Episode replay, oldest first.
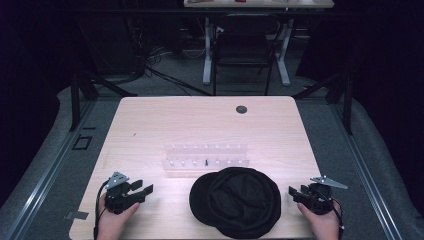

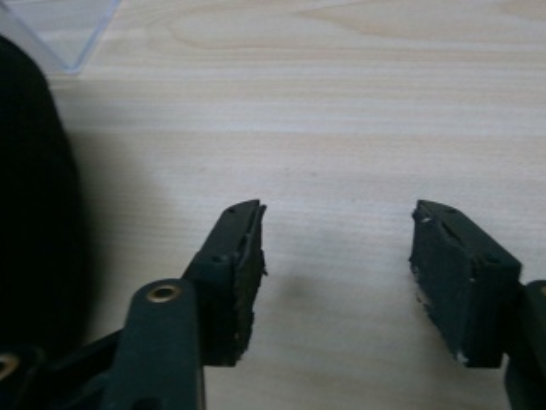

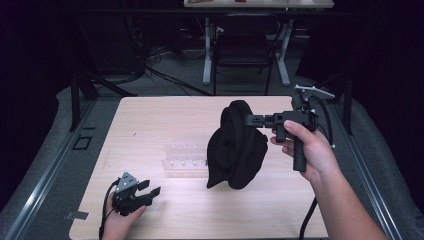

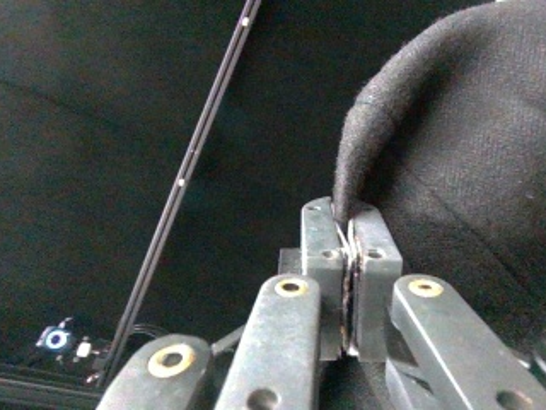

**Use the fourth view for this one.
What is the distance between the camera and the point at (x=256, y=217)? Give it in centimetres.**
roughly 132.2 cm

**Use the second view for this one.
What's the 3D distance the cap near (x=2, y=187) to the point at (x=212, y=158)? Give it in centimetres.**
roughly 6.7 cm

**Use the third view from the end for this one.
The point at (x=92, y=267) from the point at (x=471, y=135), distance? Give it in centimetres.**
roughly 14.5 cm

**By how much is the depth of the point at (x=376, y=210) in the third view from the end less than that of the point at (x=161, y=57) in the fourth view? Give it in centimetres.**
103.7 cm

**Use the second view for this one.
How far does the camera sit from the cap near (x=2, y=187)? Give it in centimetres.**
roughly 11.1 cm

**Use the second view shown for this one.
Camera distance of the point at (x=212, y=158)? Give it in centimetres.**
roughly 15.0 cm

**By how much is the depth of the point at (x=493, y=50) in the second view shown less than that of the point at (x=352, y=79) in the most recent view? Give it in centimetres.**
113.9 cm

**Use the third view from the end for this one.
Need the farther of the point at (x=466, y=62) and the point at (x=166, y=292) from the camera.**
the point at (x=466, y=62)

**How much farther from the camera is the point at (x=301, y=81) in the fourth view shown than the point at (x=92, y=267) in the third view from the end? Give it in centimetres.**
110.5 cm

